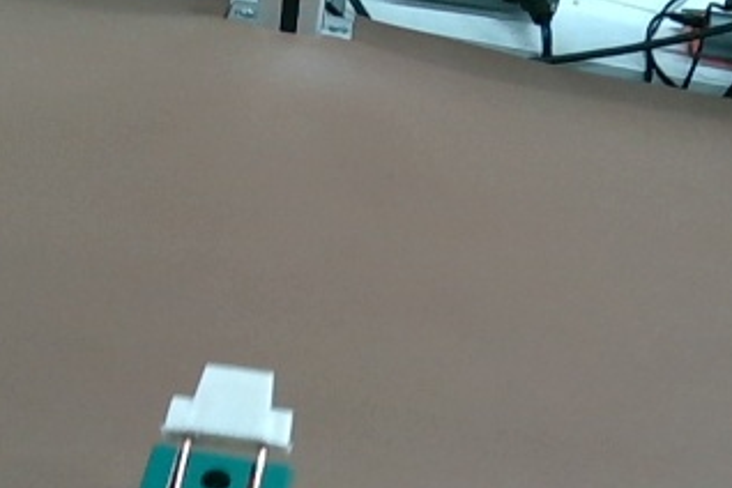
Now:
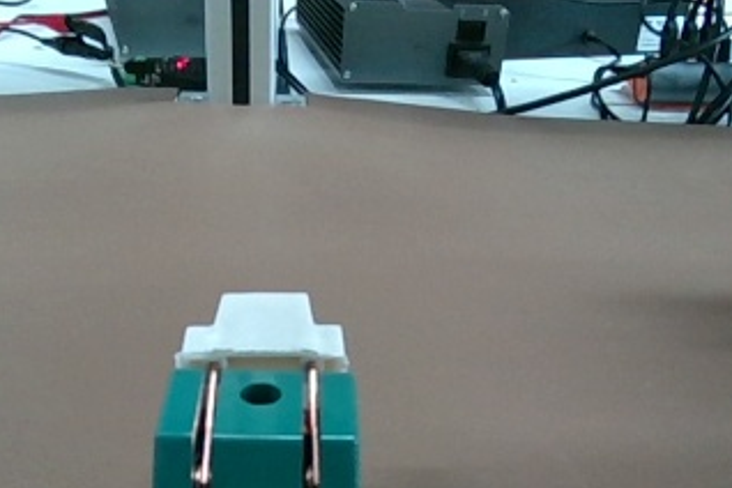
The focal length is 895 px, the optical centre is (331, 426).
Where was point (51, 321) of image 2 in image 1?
[80, 296]
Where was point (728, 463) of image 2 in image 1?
out of view
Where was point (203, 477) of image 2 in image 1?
out of view
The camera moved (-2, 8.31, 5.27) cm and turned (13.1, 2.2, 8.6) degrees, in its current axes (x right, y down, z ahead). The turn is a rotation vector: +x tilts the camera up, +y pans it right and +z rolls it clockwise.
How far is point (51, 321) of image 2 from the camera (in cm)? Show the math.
Match in image 1: (80, 296)
Lens distortion: small
Corrected for the turn = (80, 296) rotated by (-13.1, -2.2, -8.6) degrees = (42, 543)
Parallax in y = 543 - 321 = 222 px
Pixels from centre = 543 - 426 = 117 px
Depth = (focal length * move down - pixels from centre * move ahead) / parallax = (895 * 8.31 - 117 * 5.27) / 222 = (7437.45 - 616.59) / 222 = 6820.86 / 222 = 30.7 cm
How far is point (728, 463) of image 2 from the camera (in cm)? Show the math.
Match in image 1: out of view, so can't triangulate
Depth by eye ~ 25.4 cm
